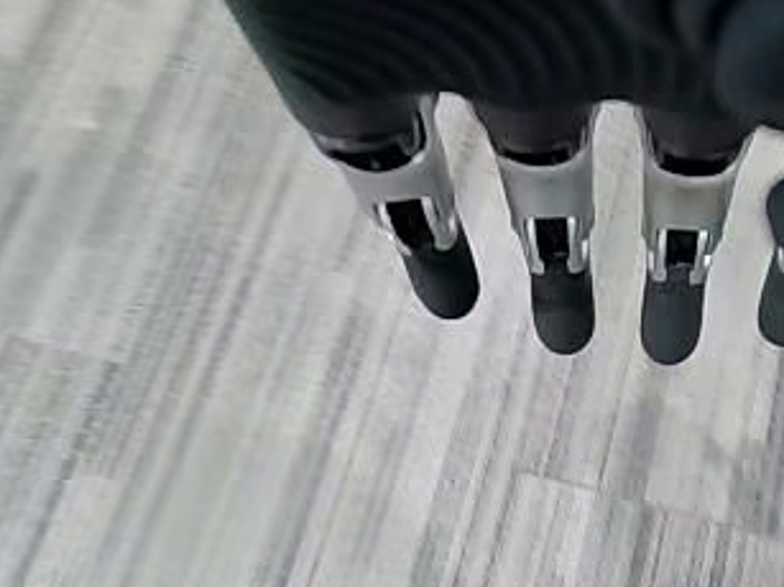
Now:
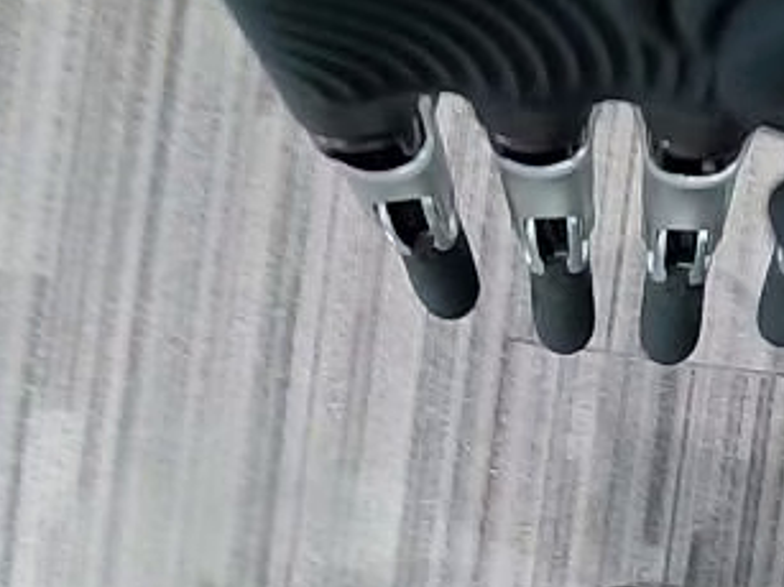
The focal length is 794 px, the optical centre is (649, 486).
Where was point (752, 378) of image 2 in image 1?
[711, 513]
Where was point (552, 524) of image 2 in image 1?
out of view
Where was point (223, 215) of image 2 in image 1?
[290, 336]
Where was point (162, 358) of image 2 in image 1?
[209, 443]
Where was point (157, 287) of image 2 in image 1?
[218, 384]
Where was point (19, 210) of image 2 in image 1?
[107, 308]
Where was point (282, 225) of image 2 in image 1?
[339, 350]
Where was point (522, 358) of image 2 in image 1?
[526, 477]
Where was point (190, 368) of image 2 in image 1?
[233, 454]
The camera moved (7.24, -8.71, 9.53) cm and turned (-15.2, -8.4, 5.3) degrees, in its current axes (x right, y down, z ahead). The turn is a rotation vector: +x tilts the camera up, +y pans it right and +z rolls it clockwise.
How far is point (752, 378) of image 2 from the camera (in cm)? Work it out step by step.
Same point in image 1: (711, 513)
Lens distortion: small
Without the rotation = (711, 513) rotated by (15.2, 8.4, -5.3) degrees = (827, 285)
Shift in y = 285 - 378 = -93 px
Pixels from centre = 285 - 486 = -201 px
Depth = (focal length * move down - pixels from centre * move ahead) / shift = (794 * (-8.71) - (-201) * 9.53) / (-93) = (-6915.74 - (-1915.53)) / (-93) = -5000.21 / (-93) = 53.8 cm
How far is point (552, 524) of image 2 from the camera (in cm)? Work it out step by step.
Same point in image 1: out of view, so can't triangulate
Depth by eye: about 54.8 cm
